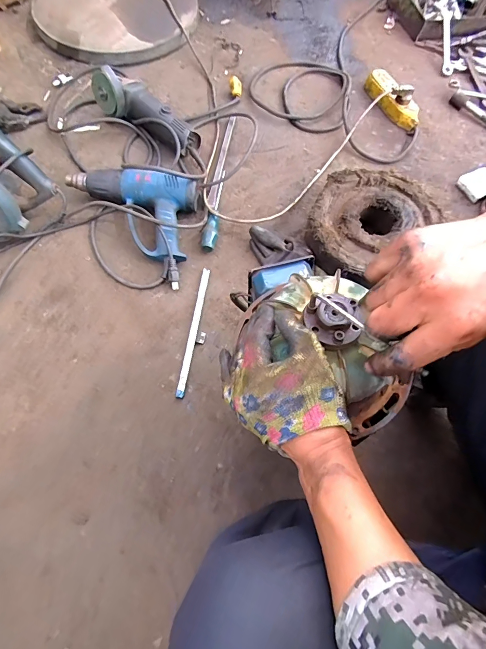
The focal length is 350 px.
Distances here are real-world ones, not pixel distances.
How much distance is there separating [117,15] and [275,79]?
43.6 cm

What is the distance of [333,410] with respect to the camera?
298 millimetres

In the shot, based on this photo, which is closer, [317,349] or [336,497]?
[336,497]

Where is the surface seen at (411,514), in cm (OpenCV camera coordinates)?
(28.0, 31.5, 58.3)

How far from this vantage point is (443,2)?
3.252 feet

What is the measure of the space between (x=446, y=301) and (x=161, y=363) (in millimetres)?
495

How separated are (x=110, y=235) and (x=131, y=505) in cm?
50.5

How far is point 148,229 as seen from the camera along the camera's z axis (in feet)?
2.348

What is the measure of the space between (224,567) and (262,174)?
73.9cm

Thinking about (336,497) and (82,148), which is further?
(82,148)

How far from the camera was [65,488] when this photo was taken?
21.32 inches

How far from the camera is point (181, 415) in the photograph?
1.948ft

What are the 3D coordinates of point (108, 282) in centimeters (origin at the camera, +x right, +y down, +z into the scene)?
(-25.9, -8.1, 67.6)

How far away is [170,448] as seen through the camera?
1.887 feet

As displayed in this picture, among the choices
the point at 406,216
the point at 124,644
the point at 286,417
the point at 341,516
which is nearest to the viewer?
the point at 341,516

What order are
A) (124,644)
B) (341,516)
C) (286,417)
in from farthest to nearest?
1. (124,644)
2. (286,417)
3. (341,516)

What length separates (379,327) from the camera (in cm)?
26.6

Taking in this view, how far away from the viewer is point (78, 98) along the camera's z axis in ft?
2.798

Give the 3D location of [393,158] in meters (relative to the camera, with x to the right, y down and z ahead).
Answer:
(0.354, -0.391, 0.826)

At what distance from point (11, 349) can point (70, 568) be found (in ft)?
1.184

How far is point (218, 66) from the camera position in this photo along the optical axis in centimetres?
93.3

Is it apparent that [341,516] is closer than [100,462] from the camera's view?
Yes

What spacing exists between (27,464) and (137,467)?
169 mm
